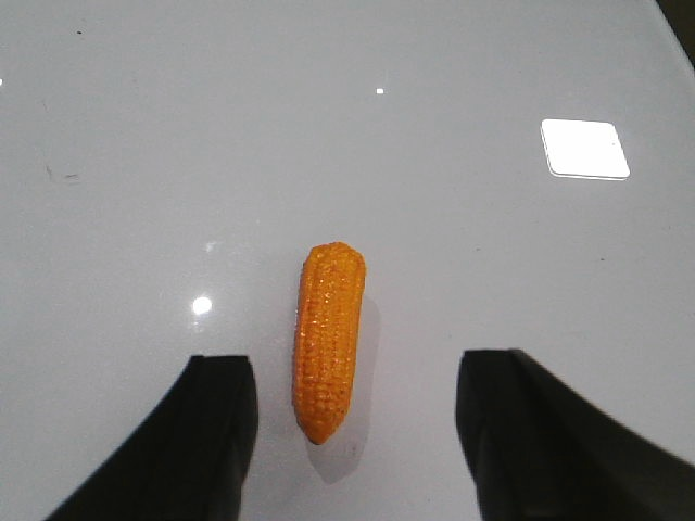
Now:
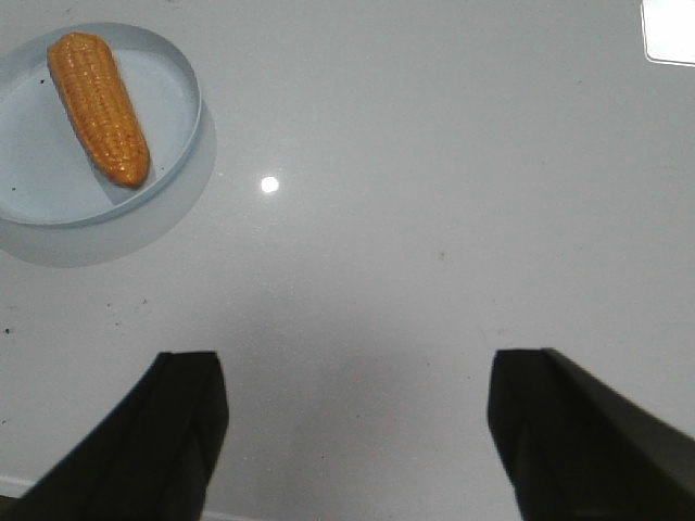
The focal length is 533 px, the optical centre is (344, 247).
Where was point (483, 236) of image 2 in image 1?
[395, 421]
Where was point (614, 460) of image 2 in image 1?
on the gripper
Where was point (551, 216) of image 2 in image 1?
hidden
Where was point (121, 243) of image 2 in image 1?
out of view
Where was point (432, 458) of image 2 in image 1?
out of view
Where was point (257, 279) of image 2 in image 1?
hidden
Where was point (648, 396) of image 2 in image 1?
out of view
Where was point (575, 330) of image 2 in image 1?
out of view
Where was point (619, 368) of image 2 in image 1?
out of view
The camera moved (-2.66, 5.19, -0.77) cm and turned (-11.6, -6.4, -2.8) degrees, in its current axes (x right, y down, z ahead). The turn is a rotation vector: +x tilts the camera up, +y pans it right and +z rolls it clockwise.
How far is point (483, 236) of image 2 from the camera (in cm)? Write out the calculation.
In image 1: (395, 421)
Lens distortion: small
Corrected for the turn = (395, 421) rotated by (11.6, 6.4, 2.8) degrees = (447, 313)
Disparity in y = 313 - 236 = 77 px
Pixels from centre = 313 - 247 = 66 px
Depth = (focal length * move down - pixels from centre * move ahead) / disparity = (533 * 5.19 - 66 * (-0.77)) / 77 = (2766.27 - (-50.82)) / 77 = 2817.09 / 77 = 36.6 cm
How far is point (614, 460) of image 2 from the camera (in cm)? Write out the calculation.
In image 1: it moves with the camera, so can't triangulate
Depth ~ 7.8 cm
